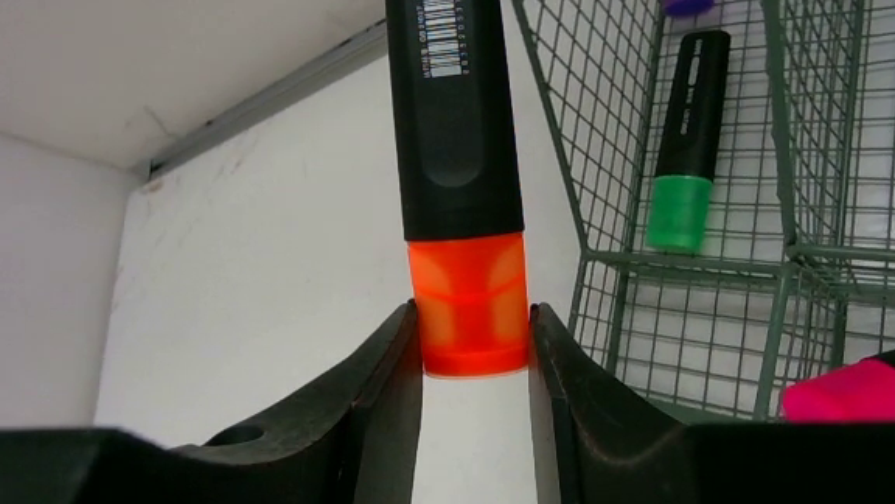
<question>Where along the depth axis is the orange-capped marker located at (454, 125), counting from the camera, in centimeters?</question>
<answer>13.0 centimeters</answer>
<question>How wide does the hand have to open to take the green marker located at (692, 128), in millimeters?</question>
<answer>24 millimeters</answer>
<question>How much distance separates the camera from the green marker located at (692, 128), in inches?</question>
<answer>10.8 inches</answer>
